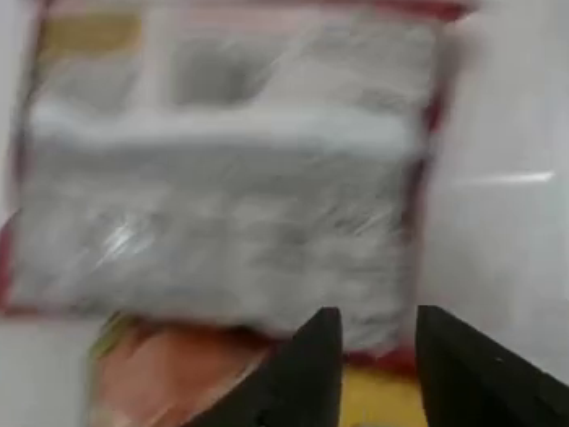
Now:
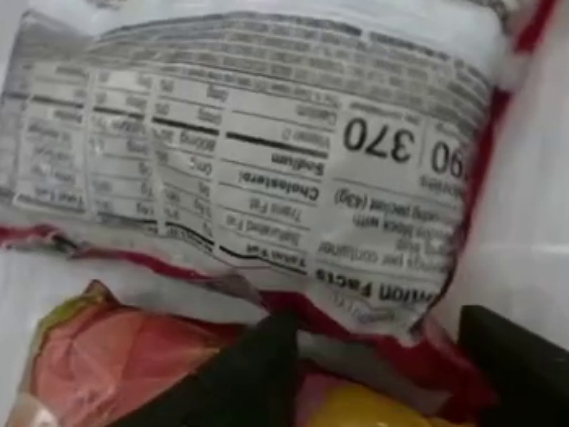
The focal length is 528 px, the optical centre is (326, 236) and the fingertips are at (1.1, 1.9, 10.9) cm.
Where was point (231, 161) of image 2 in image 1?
[242, 250]
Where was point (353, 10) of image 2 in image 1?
[315, 141]
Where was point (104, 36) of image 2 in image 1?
[109, 147]
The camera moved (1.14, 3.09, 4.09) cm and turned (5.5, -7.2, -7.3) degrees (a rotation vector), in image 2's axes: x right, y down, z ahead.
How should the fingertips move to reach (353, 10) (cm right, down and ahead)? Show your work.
In image 1: (315, 141)
Lens distortion: small
Corrected for the turn = (315, 141) rotated by (-5.5, 7.2, 7.3) degrees = (390, 196)
Disparity in y = 196 - 10 = 186 px
Pixels from centre = 196 - 236 = -40 px
Depth = (focal length · move down - pixels from centre · move ahead) / disparity = (528 · 3.09 - (-40) · 4.09) / 186 = (1631.52 - (-163.6)) / 186 = 1795.12 / 186 = 9.7 cm
Right of the camera = (x - centre x) · depth / focal length = (353 - 326) · 9.7 / 528 = 0.5 cm
Down from the camera = (y - centre y) · depth / focal length = (10 - 236) · 9.7 / 528 = -4.2 cm
Offset = (right, down, depth) - fingertips = (0.5, -4.2, 9.7) - (1.1, 1.9, 10.9) = (-0.6, -6.1, -1.2) cm
Between the fingers? no
